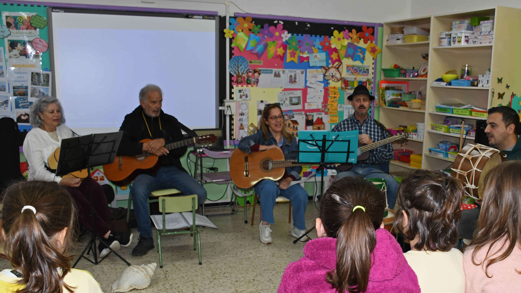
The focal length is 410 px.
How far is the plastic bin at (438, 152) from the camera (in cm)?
427.7
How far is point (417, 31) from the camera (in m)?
4.578
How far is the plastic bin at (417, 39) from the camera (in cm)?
455.5
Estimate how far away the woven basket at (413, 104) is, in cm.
458.6
